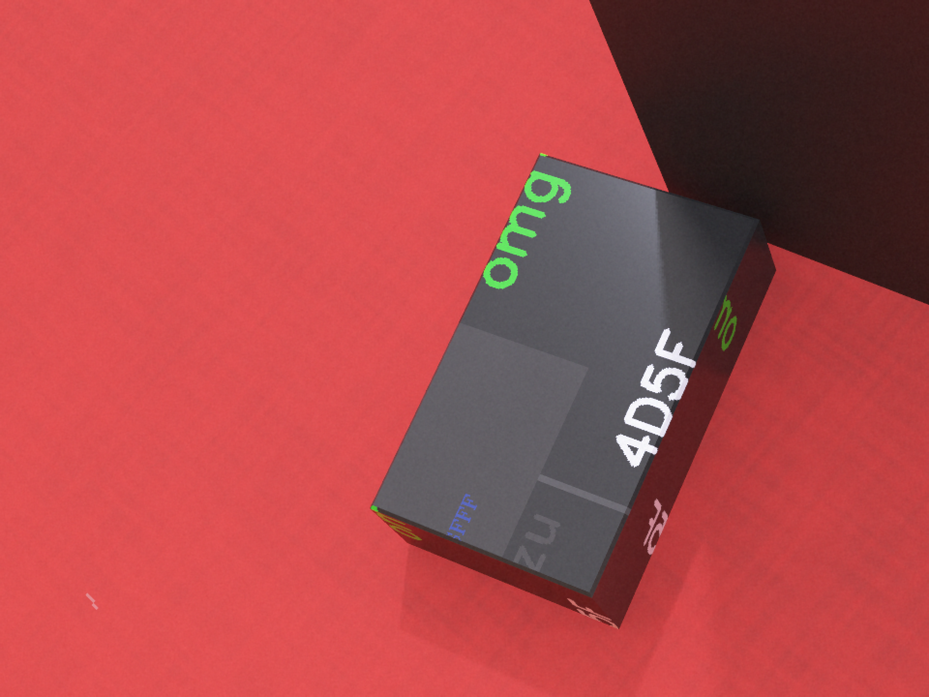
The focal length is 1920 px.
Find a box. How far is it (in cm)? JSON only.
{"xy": [578, 386], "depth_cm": 43.5}
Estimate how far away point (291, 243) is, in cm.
50.6
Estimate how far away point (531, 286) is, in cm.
44.8
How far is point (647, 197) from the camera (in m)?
0.45
